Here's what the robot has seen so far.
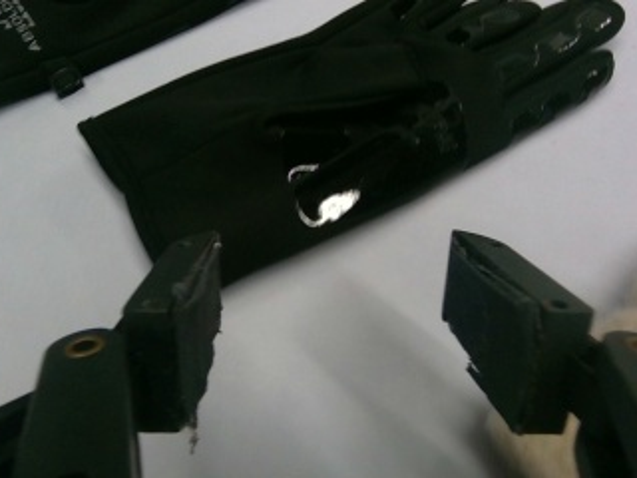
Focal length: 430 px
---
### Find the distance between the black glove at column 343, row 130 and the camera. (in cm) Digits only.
16.4

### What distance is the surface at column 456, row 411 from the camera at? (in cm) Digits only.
12.4

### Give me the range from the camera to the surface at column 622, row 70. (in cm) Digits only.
19.0

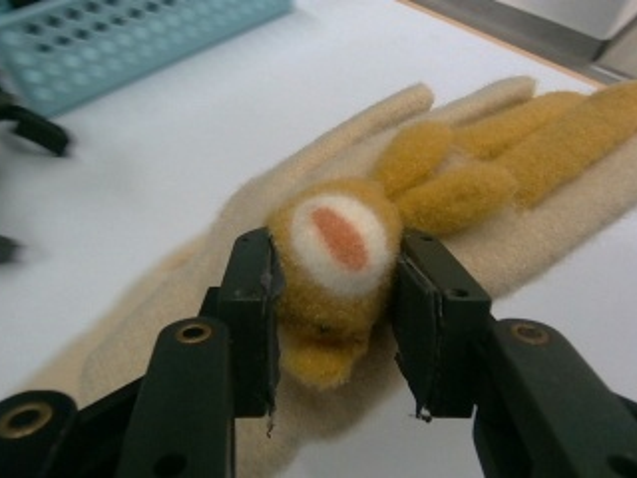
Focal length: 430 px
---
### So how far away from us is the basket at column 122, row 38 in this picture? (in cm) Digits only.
33.5

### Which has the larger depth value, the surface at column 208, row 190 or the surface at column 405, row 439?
surface at column 208, row 190

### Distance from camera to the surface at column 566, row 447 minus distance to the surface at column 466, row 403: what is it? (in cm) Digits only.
-2.9

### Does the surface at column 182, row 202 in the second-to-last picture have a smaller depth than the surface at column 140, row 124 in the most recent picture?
Yes.

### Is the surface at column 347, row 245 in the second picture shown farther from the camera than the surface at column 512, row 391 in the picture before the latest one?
Yes.

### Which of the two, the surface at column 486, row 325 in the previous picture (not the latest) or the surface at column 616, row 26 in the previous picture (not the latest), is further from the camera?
surface at column 616, row 26 in the previous picture (not the latest)

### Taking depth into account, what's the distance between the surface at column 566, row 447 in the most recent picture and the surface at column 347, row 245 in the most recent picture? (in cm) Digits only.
5.6

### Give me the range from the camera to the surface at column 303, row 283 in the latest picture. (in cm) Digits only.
10.1

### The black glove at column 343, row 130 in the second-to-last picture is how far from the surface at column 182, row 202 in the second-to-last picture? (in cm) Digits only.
6.5

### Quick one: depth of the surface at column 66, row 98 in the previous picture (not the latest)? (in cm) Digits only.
19.0

